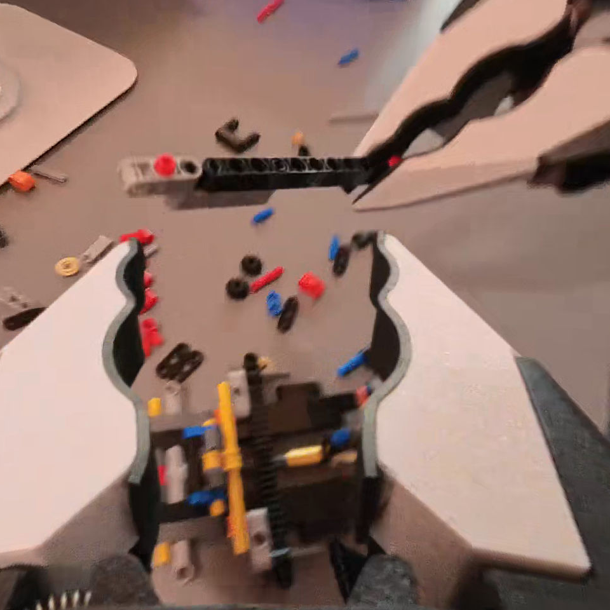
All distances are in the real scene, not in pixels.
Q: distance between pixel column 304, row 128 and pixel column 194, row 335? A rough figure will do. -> Approx. 0.20 metres
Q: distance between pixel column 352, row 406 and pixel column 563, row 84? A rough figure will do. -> Approx. 0.17 metres
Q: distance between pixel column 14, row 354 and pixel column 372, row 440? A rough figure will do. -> Approx. 0.06 metres
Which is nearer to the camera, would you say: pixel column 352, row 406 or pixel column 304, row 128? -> Pixel column 352, row 406
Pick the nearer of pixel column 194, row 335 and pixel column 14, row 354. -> Pixel column 14, row 354
